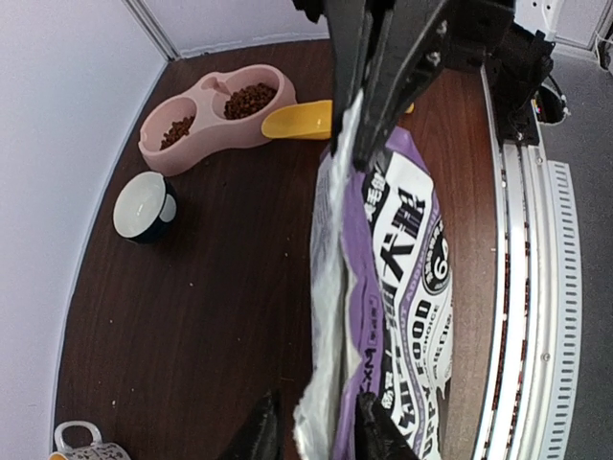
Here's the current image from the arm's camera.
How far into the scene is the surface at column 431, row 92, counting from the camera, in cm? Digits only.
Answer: 46.9
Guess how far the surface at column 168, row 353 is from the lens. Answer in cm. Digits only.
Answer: 42.0
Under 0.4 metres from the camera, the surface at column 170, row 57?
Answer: no
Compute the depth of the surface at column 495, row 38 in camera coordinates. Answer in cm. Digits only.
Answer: 11.4
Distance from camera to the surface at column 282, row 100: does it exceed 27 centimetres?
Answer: yes
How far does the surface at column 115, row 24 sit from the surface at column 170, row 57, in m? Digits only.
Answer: 0.192
